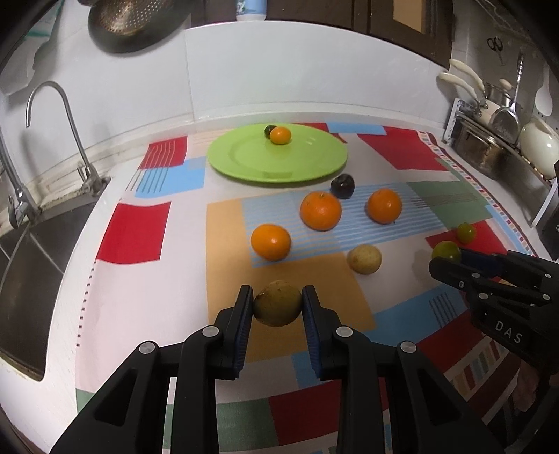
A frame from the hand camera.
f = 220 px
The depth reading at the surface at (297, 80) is 349 mm.
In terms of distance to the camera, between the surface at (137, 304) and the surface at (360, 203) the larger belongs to the surface at (360, 203).
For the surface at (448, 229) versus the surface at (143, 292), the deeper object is the surface at (448, 229).
